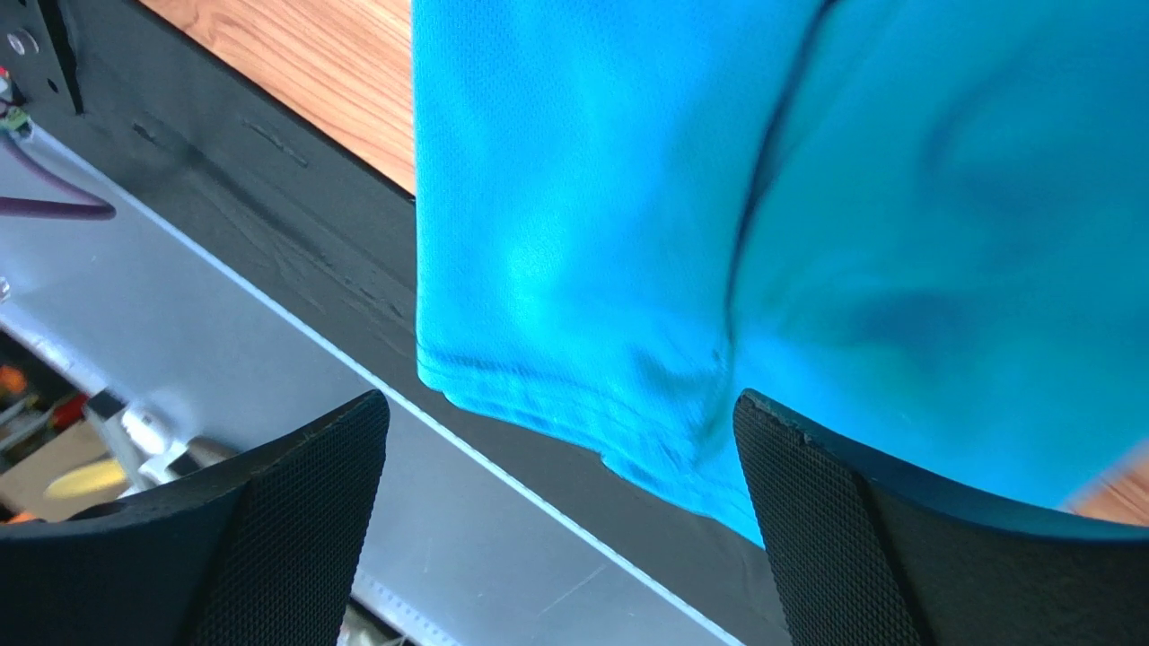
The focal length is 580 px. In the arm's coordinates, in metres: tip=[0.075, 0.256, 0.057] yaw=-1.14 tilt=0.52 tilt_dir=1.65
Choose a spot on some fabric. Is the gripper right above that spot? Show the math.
Fabric: pixel (792, 198)
Spot straight below the gripper: (621, 309)
Offset right in the picture ~ 0.038 m
Offset up in the picture ~ 0.041 m
Picture right, in the arm's axes = (cos(yaw), sin(yaw)) = (cos(-1.14), sin(-1.14)) = (0.418, -0.909)
Picture up, in the arm's axes = (-sin(yaw), cos(yaw)) = (0.909, 0.418)
Move = offset right * picture right + offset up * picture up = 0.038 * (0.418, -0.909) + 0.041 * (0.909, 0.418) = (0.053, -0.017) m
New position = tip + move = (0.075, 0.256) + (0.053, -0.017) = (0.128, 0.239) m
Distance to move = sqrt(0.053**2 + (-0.017)**2) = 0.056 m
Lined up (within 0.02 m)? 0.056 >= 0.02, so no
